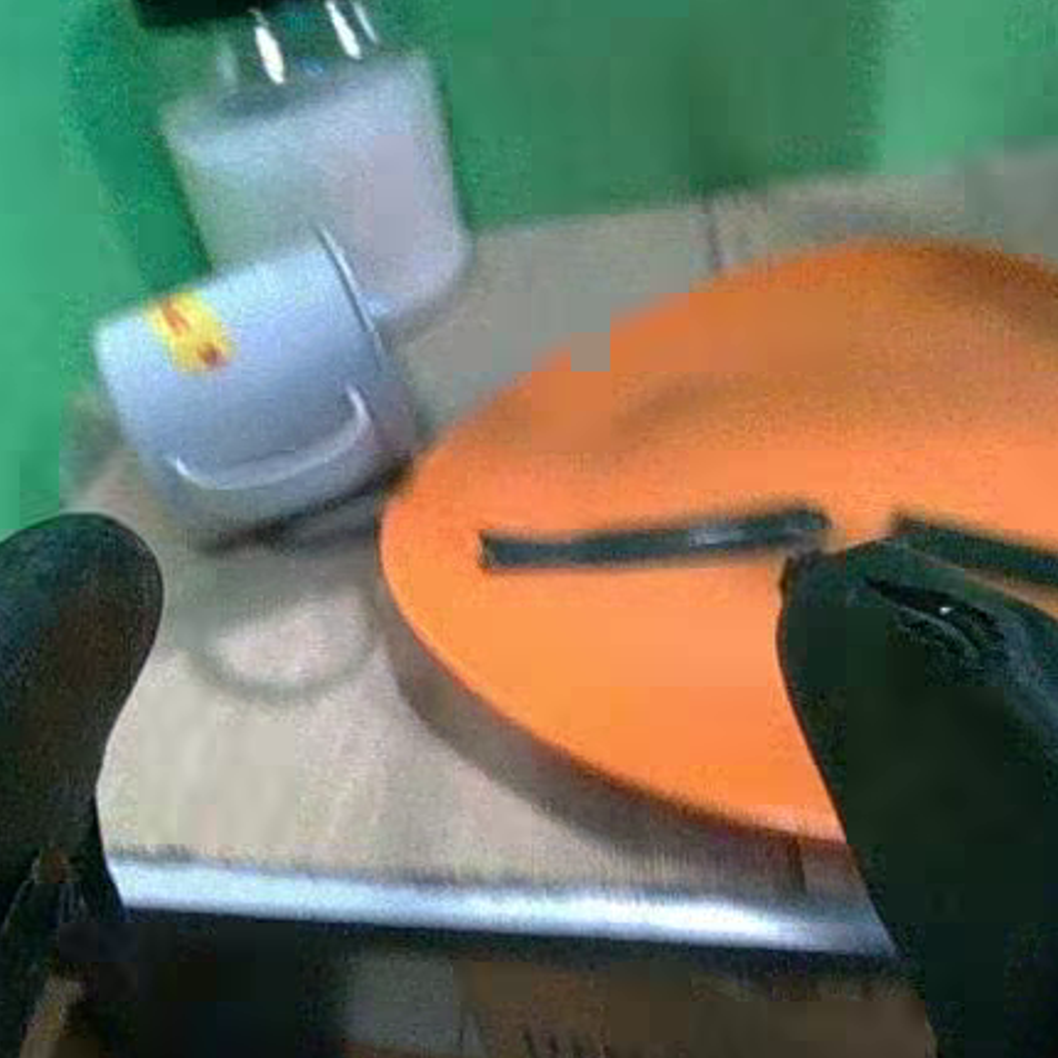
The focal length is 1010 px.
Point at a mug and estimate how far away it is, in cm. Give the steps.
Pixel: (257, 375)
Opposite edges: (131, 448), (385, 341)
Apparent size = sqrt((385 - 131)^2 + (448 - 341)^2) = 276 px
Physical size: about 8.3 cm
Depth = focal length * physical size / apparent size = 1010 * 8.3 / 276 = 30.4 cm
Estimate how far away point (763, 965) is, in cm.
21.0
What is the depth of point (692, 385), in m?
0.34
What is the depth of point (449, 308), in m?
0.42
